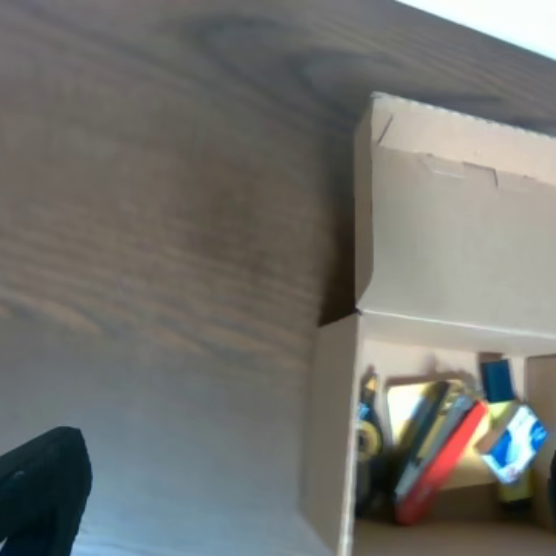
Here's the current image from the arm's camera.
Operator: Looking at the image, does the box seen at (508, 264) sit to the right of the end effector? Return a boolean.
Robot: true
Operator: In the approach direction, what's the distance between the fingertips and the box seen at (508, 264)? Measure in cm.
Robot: about 23.9 centimetres
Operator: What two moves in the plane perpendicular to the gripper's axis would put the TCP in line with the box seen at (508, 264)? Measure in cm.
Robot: right by 13.1 centimetres, then down by 6.9 centimetres
